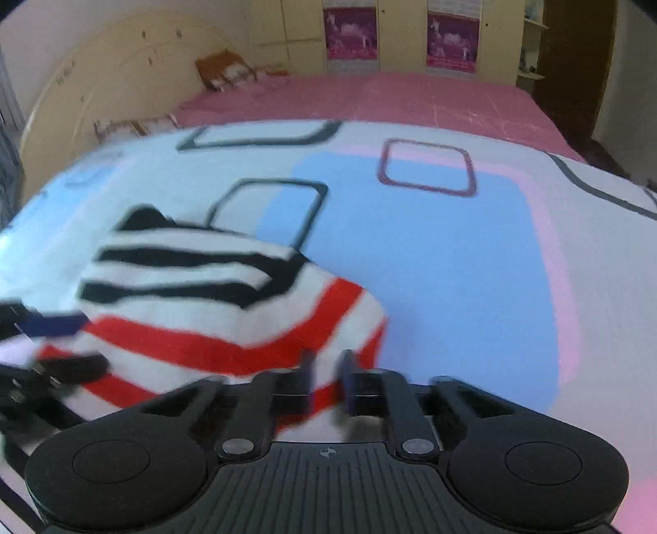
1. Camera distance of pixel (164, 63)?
104.6 centimeters.
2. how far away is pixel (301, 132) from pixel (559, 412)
39.2 centimeters.
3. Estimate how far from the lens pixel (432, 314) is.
18.2 centimeters.
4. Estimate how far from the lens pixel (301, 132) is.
36.0 centimeters.
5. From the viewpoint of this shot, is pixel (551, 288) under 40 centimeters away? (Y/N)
Y.
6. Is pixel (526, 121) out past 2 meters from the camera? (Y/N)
N.
